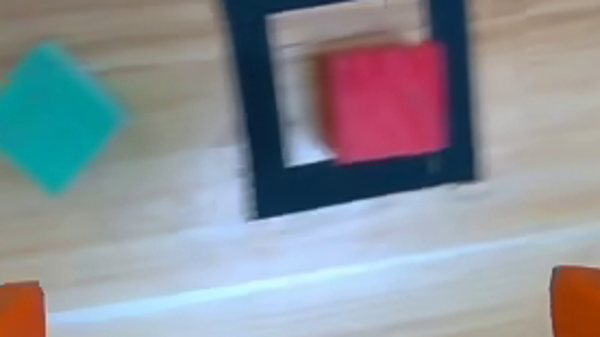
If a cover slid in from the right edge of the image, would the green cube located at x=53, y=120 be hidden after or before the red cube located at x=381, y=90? After
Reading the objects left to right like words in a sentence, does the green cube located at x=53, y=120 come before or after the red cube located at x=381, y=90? Before
